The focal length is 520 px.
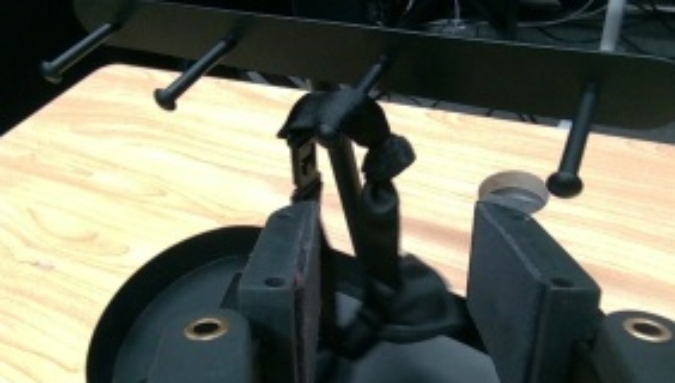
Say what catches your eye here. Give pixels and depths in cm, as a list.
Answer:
- strap (379, 204): 18.3 cm
- crossbar (386, 53): 17.6 cm
- small pale round fitting (511, 190): 38.0 cm

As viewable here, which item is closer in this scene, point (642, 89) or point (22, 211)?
point (642, 89)

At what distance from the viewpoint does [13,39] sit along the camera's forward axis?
1.124 m

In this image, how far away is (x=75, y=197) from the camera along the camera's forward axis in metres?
0.482

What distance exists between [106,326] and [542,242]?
1.017 feet

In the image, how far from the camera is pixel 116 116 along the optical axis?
581 millimetres

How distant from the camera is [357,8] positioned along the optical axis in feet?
5.224

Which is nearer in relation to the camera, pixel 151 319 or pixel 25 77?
pixel 151 319

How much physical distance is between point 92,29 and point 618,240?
1.056ft

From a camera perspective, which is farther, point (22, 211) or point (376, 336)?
point (22, 211)

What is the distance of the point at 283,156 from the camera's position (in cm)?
46.5

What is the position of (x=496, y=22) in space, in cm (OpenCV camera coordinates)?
(51.5, -54.2, 169.8)

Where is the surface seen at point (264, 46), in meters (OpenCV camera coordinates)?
(-0.027, -0.055, 0.202)

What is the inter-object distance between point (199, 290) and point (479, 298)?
0.970 ft

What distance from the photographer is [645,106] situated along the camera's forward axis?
146 mm

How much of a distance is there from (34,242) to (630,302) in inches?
17.84

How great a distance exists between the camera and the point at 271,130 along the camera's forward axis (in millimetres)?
498

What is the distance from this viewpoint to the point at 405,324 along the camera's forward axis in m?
0.227
